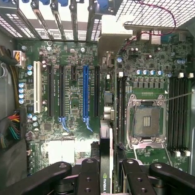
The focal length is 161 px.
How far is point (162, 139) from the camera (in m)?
0.307
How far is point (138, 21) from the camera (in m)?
0.244
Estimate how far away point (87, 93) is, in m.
0.287
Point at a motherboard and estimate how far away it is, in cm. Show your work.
Pixel: (67, 149)
Edges: (21, 106), (189, 104)
Size in pixels = sqrt((189 - 21)^2 + (106 - 104)^2) = 168 px
Actual size: about 31.4 cm
Distance = focal length * actual size / size in pixels = 161 * 31.4 / 168 = 30.1 cm
